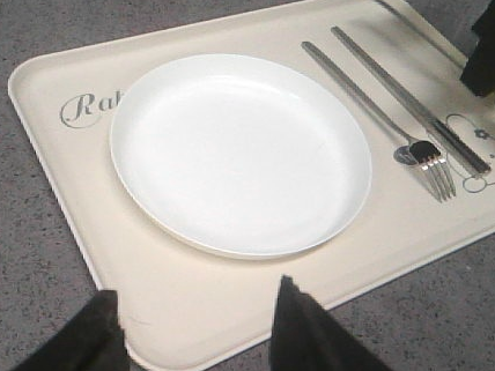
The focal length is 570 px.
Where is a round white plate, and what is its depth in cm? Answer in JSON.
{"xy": [235, 150], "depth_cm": 40.7}
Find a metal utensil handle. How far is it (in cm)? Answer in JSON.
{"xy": [435, 127], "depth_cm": 45.1}
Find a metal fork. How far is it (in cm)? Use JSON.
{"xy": [433, 165], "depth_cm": 42.6}
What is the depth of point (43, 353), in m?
0.09
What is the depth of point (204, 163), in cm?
39.6
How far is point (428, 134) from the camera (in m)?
0.45
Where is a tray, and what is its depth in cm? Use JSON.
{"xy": [194, 306], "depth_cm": 33.5}
